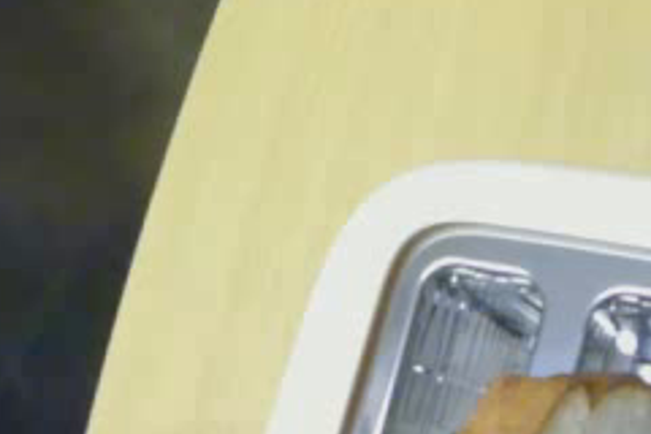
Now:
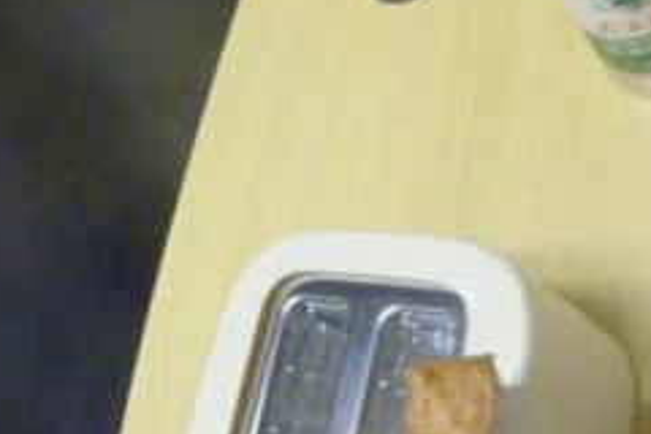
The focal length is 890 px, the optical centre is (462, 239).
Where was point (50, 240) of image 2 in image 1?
[10, 148]
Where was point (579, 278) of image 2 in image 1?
out of view
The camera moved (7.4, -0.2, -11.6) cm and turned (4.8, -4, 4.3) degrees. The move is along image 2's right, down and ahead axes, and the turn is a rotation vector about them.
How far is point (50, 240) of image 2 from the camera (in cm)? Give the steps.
In image 1: (10, 148)
Lens distortion: too large to triangulate
Depth by eye ~ 72.9 cm
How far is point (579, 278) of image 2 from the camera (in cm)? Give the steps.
In image 1: out of view, so can't triangulate
Depth by eye ~ 46.7 cm
